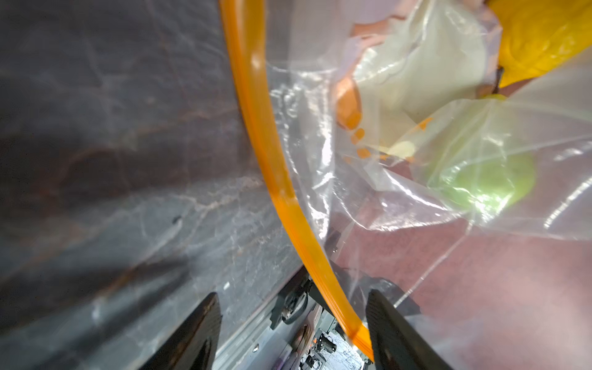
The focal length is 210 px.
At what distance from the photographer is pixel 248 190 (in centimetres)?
10.6

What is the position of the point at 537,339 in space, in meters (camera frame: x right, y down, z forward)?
(0.535, 0.319, 0.454)

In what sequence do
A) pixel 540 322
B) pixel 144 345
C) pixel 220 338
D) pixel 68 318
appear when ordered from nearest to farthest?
1. pixel 68 318
2. pixel 144 345
3. pixel 220 338
4. pixel 540 322

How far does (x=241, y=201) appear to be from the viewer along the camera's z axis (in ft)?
0.35

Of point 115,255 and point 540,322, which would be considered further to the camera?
point 540,322

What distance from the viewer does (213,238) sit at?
100 mm

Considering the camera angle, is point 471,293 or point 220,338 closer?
point 220,338

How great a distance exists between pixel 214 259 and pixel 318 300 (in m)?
0.24

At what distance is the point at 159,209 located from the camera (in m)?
0.07

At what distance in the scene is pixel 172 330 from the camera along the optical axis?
4.21 inches

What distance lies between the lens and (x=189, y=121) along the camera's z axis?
0.06 meters

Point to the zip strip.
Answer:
(256, 128)

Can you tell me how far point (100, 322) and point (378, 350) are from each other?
0.10m

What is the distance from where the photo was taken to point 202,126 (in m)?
0.07

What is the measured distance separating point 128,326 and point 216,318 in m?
0.03

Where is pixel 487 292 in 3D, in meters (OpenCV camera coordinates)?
(0.450, 0.237, 0.483)

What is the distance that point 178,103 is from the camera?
59mm

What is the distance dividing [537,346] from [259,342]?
2.047 ft
